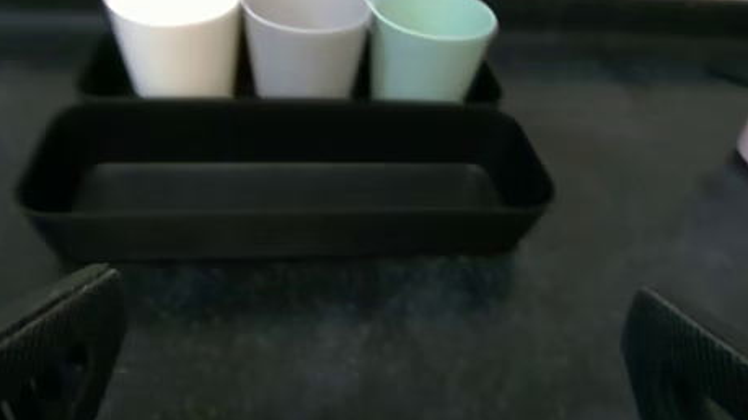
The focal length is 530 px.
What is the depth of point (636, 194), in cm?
34.7
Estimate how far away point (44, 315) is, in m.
0.08
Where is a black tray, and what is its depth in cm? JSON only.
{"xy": [165, 179], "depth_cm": 31.1}
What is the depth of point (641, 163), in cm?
37.6
